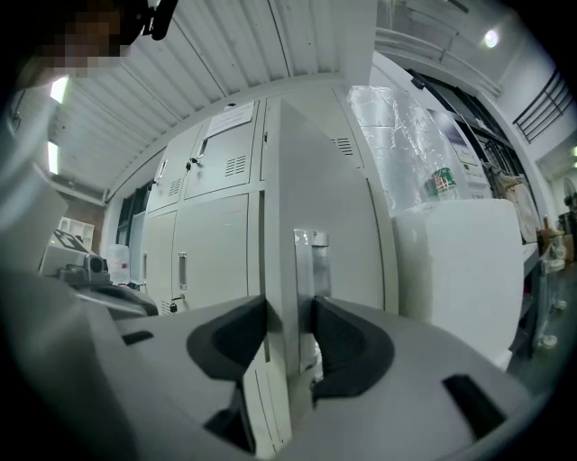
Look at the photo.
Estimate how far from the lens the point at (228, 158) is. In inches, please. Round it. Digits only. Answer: 15
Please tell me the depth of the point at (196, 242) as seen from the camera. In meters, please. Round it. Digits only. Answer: 0.34
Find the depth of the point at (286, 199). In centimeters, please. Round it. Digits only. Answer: 11
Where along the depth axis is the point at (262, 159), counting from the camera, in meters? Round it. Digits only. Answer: 0.35
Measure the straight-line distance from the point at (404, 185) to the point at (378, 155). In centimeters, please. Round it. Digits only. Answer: 12
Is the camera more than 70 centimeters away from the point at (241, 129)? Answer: Nope
